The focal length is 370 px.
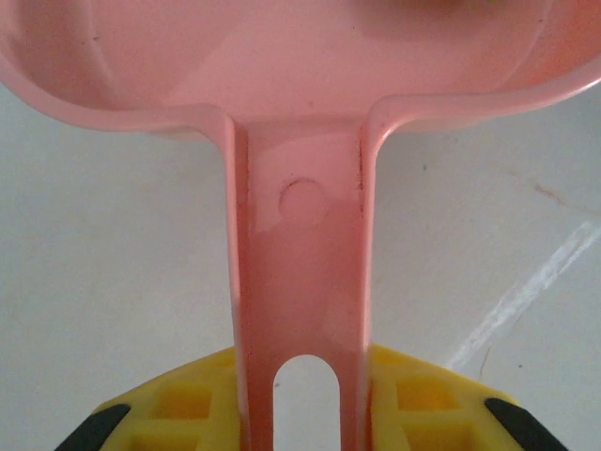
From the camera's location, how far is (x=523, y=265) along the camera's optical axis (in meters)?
0.176

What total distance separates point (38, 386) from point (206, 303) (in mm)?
115

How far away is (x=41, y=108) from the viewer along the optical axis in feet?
0.230

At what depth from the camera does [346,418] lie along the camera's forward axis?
7.3 centimetres

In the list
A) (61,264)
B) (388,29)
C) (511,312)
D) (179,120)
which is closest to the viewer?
(179,120)

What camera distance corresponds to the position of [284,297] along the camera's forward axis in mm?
74

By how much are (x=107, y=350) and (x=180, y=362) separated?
0.145 ft

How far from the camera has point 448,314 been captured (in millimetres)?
180

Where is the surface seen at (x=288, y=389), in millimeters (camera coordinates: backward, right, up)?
(-191, -6, -85)

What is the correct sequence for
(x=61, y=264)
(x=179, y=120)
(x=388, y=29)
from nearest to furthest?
1. (x=179, y=120)
2. (x=388, y=29)
3. (x=61, y=264)

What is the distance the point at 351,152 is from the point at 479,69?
0.163ft

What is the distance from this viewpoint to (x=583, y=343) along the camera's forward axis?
0.172m

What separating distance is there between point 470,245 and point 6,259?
0.261 meters

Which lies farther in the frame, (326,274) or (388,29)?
(388,29)

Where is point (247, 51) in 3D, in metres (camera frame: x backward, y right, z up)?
(-0.101, -0.015, 0.048)

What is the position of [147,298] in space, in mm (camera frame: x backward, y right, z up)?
(-203, -85, -41)

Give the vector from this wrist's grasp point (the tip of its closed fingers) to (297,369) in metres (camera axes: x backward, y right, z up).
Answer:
(-0.097, -0.004, -0.040)

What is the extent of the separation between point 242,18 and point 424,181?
0.119 m

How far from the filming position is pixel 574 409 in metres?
0.172

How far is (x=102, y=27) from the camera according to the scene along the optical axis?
0.101 meters

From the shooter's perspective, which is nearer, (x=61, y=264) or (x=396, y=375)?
(x=396, y=375)

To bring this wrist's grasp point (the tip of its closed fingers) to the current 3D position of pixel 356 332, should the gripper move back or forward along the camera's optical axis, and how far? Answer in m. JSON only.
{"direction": "back", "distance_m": 0.021}

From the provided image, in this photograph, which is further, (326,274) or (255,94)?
(255,94)

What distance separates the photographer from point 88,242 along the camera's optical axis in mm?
210

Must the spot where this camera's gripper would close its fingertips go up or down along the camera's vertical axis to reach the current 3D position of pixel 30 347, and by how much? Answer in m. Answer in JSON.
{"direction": "down", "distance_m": 0.037}

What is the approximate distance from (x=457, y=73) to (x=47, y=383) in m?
0.257

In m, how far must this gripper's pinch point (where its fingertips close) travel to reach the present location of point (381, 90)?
0.073
